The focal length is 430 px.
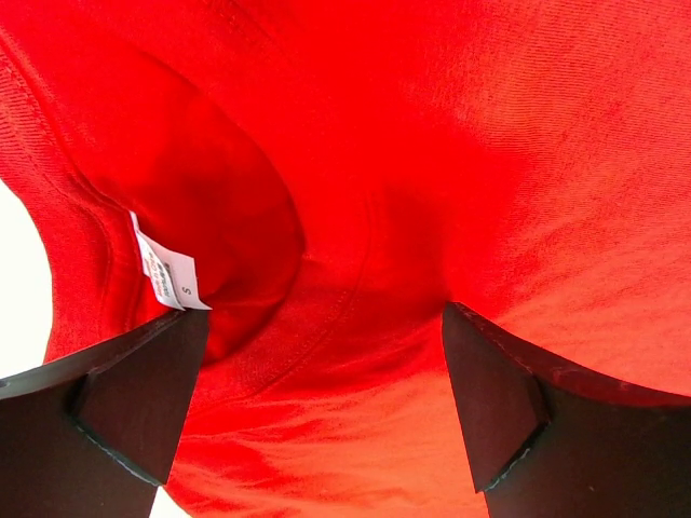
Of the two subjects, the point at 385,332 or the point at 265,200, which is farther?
the point at 385,332

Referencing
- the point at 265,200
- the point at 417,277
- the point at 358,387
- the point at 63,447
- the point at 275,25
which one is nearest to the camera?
the point at 63,447

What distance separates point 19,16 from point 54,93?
0.052 feet

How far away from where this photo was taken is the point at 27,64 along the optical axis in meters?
0.096

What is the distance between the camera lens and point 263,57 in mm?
100

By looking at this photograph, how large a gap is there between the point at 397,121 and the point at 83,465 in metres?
0.105

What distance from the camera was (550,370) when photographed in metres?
0.084

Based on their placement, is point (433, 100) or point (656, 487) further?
point (433, 100)

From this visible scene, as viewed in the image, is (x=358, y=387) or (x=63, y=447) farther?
(x=358, y=387)

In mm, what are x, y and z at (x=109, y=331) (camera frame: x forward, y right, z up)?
(149, -81, -24)

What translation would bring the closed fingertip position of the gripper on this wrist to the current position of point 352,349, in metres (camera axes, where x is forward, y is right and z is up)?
(0.014, 0.011, -0.016)

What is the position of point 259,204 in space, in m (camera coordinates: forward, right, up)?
(0.126, -0.023, 0.017)

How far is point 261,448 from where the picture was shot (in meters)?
0.202

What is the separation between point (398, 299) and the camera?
6.00 inches

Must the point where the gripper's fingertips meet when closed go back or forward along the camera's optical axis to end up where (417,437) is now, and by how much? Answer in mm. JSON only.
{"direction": "forward", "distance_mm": 60}

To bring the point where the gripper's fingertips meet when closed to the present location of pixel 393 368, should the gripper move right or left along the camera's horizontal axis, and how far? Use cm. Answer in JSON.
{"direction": "right", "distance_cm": 2.8}

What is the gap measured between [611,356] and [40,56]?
0.225m

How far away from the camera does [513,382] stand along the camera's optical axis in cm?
8.8

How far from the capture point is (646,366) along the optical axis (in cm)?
18.9

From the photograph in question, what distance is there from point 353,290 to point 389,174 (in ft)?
0.146

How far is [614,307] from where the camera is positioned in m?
0.163

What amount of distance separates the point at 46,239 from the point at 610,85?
0.541 ft

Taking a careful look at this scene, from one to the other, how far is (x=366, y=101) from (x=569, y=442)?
0.283ft

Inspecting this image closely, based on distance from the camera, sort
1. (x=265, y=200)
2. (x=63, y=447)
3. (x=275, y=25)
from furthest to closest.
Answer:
(x=265, y=200) > (x=275, y=25) > (x=63, y=447)

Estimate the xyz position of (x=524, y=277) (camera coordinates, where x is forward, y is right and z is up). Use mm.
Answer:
(150, 67, -5)

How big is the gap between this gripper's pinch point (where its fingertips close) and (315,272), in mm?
15

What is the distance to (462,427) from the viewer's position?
0.412ft
